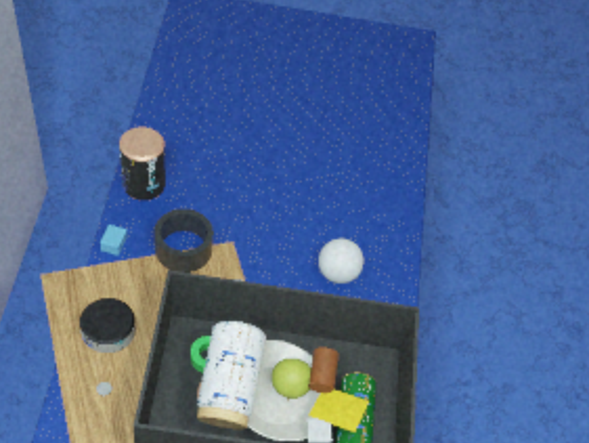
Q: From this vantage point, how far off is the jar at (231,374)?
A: 1.21 meters
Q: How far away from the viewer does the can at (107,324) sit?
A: 1.37 meters
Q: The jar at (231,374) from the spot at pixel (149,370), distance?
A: 0.12 meters
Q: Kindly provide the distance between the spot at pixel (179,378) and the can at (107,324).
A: 0.14 meters
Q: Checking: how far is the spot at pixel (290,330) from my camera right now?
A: 1.43 meters
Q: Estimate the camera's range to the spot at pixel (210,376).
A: 1.21 meters
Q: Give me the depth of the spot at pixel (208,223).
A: 1.50 meters
